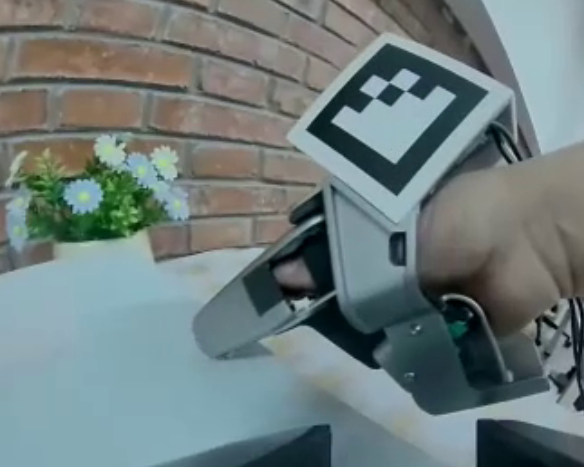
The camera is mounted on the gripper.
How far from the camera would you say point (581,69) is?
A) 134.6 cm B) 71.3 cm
A

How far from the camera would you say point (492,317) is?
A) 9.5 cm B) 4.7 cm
A

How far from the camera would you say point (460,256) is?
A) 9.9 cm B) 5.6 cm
A

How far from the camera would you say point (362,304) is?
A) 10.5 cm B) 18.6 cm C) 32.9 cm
A

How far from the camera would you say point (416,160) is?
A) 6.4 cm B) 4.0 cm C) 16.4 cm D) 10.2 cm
D

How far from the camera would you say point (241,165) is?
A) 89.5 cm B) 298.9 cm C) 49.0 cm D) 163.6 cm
C

